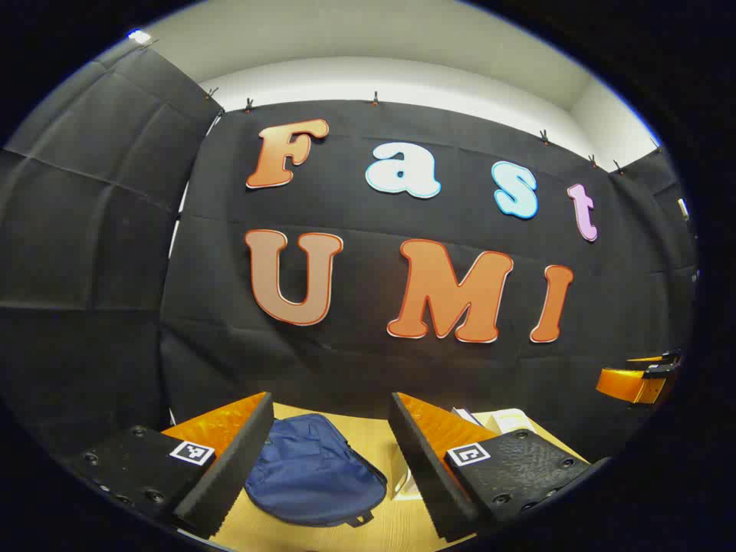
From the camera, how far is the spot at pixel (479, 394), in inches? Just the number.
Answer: 31.3
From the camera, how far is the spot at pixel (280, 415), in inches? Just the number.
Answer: 30.1
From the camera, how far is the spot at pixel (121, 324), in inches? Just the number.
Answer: 19.5
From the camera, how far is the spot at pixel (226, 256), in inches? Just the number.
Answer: 30.6
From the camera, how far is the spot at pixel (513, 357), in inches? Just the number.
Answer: 31.0
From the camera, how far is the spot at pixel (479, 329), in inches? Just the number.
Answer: 30.2
